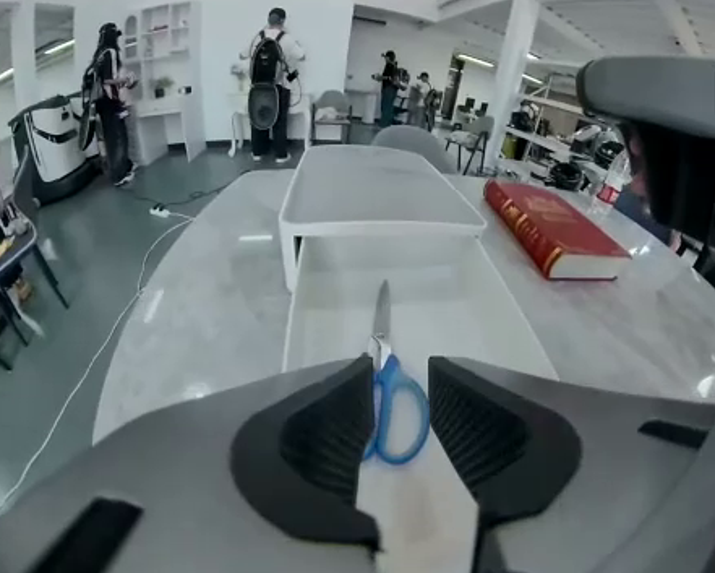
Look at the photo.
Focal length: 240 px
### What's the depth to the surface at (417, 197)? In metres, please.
0.247 metres

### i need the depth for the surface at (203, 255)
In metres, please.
0.293 metres

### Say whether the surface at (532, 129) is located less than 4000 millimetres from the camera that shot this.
yes

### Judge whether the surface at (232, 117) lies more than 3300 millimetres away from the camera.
no

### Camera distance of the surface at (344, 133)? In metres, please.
2.868 metres

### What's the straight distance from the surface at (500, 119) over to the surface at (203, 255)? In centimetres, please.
320.9 centimetres

